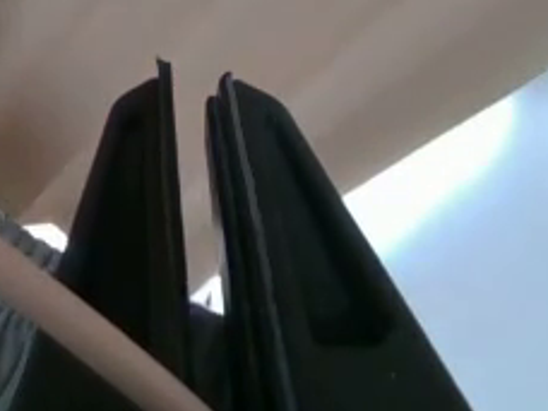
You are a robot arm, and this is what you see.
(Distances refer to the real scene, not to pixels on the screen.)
* **Euclidean point <217, 15>–point <340, 78>:** 20.5 centimeters
* **larger camera distance point <340, 78> or point <513, 409>:** Point <340, 78>
* **extra camera distance point <388, 118> compared to point <135, 8>:** 17.2 centimeters
* **depth reading for point <217, 15>:** 99.2 centimeters
* **measured distance point <457, 203> to point <508, 20>:** 23.5 centimeters
